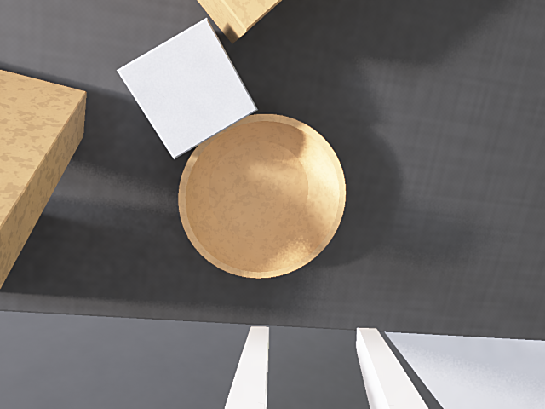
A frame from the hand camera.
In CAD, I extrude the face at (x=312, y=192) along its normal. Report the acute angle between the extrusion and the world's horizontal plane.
54°
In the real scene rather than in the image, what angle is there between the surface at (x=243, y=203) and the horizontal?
0°
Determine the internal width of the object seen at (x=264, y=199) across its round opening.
3.1 inches
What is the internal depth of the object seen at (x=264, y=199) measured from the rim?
0.7 inches
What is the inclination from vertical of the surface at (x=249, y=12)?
90°
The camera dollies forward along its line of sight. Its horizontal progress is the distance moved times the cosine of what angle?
72°
